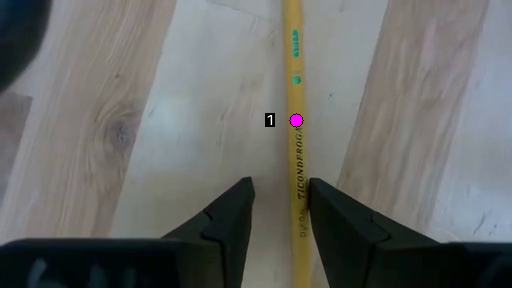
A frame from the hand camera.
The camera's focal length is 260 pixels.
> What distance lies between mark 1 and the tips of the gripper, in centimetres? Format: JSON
{"answer_cm": 3.3}
